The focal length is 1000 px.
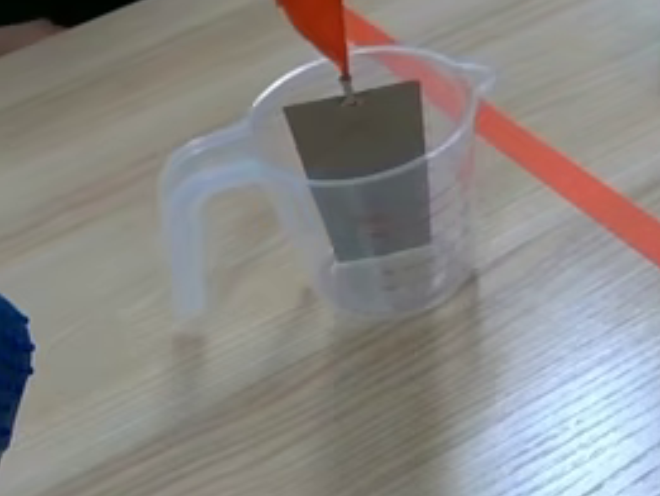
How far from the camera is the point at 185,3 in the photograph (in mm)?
699

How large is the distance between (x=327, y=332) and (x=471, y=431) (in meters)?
0.08

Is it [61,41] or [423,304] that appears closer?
[423,304]

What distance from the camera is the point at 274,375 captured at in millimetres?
409

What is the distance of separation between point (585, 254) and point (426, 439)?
116 millimetres

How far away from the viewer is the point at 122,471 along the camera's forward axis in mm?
385

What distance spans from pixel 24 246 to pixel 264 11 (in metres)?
0.24

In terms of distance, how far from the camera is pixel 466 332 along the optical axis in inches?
15.91

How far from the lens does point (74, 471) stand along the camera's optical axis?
1.282 feet

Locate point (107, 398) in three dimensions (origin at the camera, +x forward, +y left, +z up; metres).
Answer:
(0.418, 0.094, -0.064)

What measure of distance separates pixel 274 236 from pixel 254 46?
0.19 meters

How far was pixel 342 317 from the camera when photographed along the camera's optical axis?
0.43 metres

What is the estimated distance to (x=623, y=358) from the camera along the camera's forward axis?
0.38 meters

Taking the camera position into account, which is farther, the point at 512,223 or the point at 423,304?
the point at 512,223

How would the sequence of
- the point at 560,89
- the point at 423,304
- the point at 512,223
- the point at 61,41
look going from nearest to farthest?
the point at 423,304 < the point at 512,223 < the point at 560,89 < the point at 61,41

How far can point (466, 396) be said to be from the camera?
0.38 m

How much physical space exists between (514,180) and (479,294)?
0.262 ft

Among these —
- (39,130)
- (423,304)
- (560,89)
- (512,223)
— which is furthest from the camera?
(39,130)

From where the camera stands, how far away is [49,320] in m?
0.47

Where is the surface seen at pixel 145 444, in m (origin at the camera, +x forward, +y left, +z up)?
(0.394, 0.073, -0.078)

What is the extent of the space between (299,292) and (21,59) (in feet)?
1.13

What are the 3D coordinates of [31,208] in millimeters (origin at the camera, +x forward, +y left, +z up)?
(542, 161, 21)
